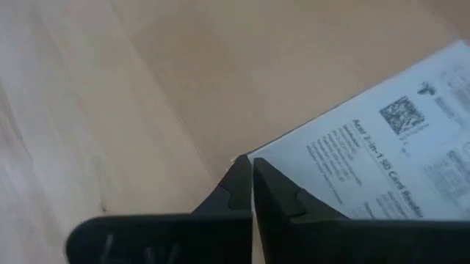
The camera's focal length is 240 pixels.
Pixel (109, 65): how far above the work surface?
approx. 0.0 centimetres
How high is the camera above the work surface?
approx. 12.6 centimetres
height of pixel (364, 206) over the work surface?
approx. 1.7 centimetres
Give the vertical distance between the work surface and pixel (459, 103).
approx. 1.5 centimetres
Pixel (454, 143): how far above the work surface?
approx. 1.6 centimetres
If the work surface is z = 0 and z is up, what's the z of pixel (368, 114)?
approx. 1.5 centimetres
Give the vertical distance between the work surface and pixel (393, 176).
approx. 1.7 centimetres
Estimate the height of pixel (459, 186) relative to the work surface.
approx. 1.6 centimetres
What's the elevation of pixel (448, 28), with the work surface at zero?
approx. 0.0 centimetres
